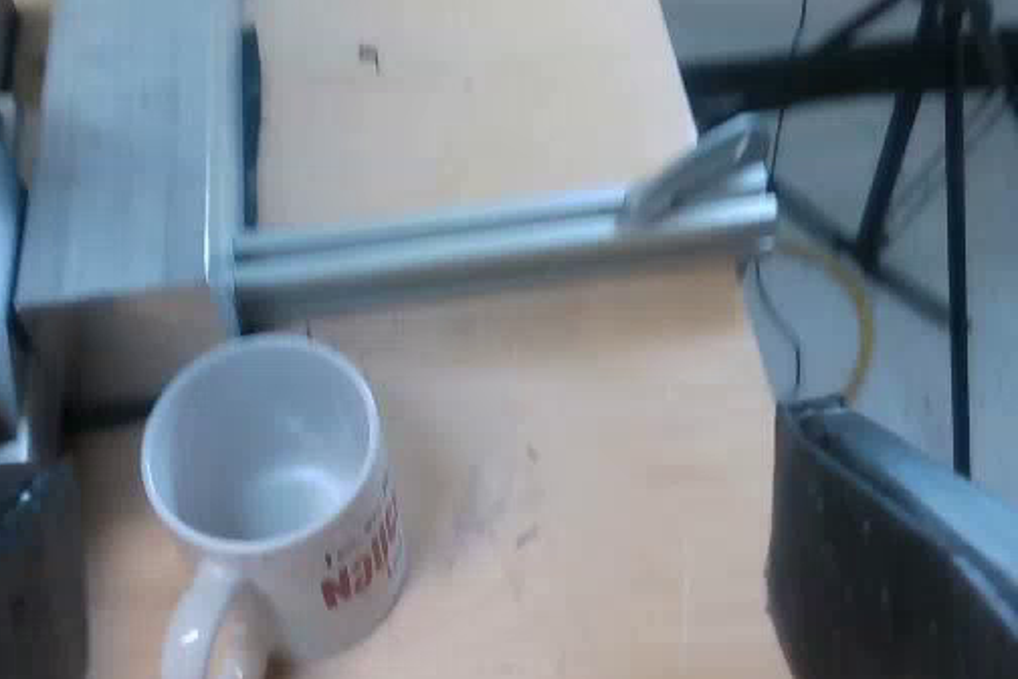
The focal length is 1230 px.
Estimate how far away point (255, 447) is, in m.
0.47
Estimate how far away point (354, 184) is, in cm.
61.6
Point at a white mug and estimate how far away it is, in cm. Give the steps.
Location: (265, 463)
Opposite edges: (257, 335), (286, 657)
Size in pixels = √((286 - 257)² + (657 - 335)²) = 323 px
Real size ≈ 12.1 cm
Distance from the camera = focal length × real size / size in pixels = 1230 × 12.1 / 323 = 46.1 cm
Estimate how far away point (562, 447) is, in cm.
51.1
